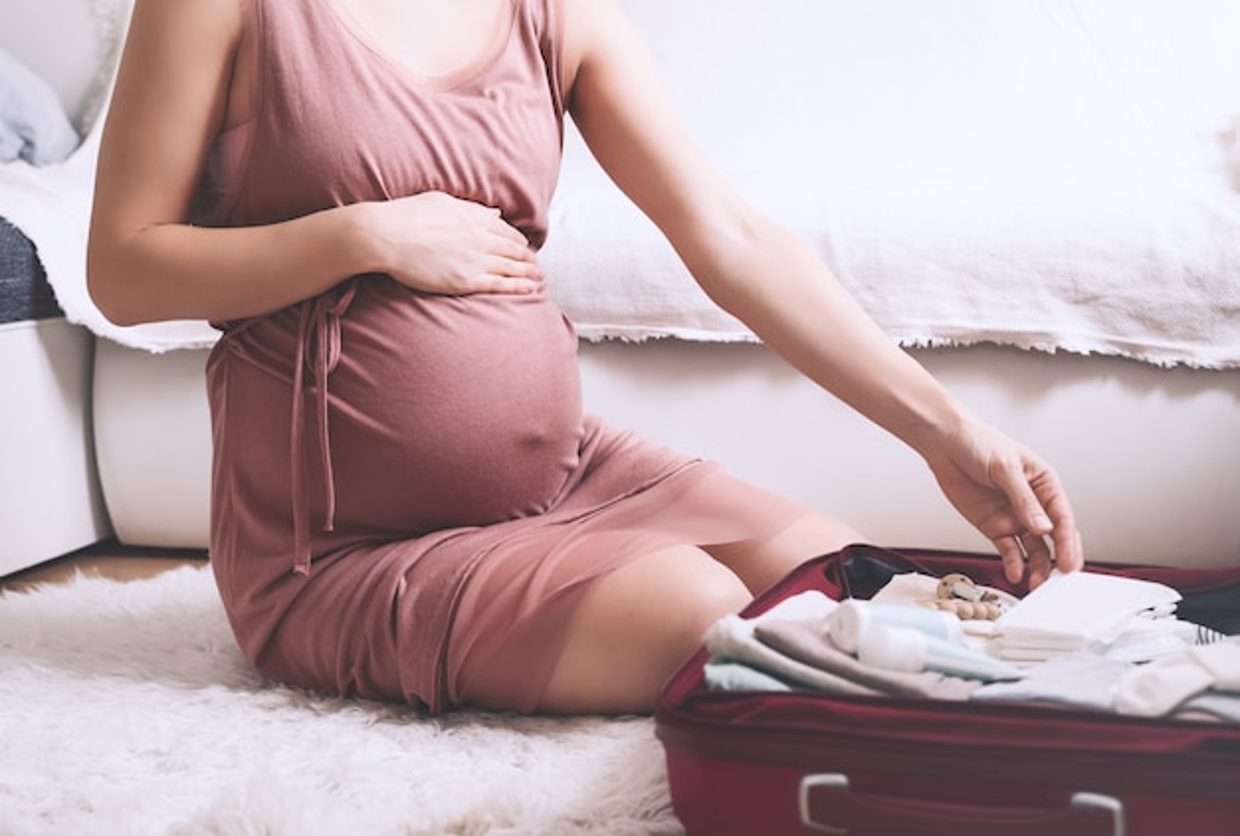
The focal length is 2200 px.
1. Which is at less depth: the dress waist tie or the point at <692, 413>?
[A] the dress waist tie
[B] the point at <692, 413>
A
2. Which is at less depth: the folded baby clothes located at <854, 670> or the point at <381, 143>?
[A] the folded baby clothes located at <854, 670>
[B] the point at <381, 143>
A
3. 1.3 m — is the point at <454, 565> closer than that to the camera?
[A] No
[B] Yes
A
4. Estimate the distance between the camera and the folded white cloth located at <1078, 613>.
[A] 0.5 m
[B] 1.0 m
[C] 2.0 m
C
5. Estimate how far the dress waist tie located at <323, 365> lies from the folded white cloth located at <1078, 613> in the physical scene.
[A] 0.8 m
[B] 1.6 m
A
